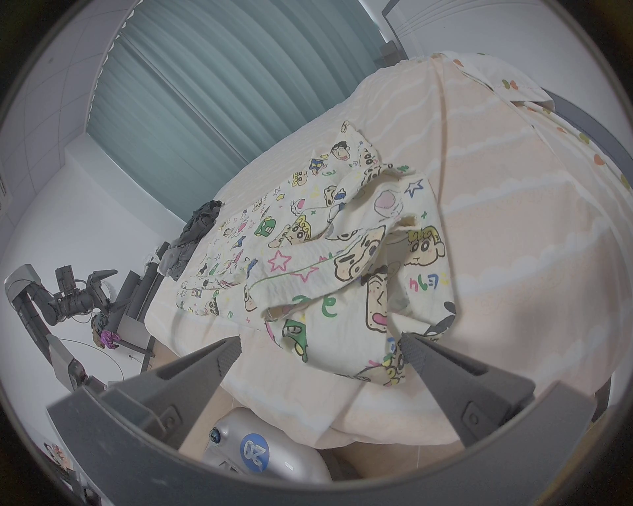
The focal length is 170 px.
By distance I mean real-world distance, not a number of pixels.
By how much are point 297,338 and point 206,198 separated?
2.491 meters

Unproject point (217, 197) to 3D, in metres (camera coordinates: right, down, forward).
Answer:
(-0.837, -0.478, 1.296)

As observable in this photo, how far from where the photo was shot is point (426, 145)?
17.5cm

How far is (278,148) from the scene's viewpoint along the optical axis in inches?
38.61

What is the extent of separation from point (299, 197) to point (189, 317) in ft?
1.264

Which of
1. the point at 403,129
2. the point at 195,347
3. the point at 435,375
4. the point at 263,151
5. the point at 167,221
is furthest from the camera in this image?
the point at 167,221

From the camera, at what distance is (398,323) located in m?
0.102

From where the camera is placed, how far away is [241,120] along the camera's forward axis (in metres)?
1.274

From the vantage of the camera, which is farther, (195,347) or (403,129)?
(195,347)

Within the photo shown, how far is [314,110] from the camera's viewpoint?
123.0 cm

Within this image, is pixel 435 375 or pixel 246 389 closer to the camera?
pixel 435 375

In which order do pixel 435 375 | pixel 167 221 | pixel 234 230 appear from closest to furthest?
pixel 435 375 → pixel 234 230 → pixel 167 221

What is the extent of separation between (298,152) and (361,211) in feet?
1.721

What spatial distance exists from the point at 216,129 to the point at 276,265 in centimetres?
194.1

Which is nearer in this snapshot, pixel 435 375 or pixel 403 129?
pixel 435 375

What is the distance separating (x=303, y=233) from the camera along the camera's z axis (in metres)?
0.229

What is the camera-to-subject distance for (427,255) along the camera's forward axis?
12.3 cm

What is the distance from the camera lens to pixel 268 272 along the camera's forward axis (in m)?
0.161

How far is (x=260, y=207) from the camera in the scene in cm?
43.9

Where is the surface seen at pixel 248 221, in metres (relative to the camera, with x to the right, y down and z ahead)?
(-0.180, -0.086, 0.436)

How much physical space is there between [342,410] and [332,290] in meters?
0.098

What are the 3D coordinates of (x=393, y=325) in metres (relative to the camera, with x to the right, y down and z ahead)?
(0.052, 0.048, 0.103)

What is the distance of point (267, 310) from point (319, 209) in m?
0.162
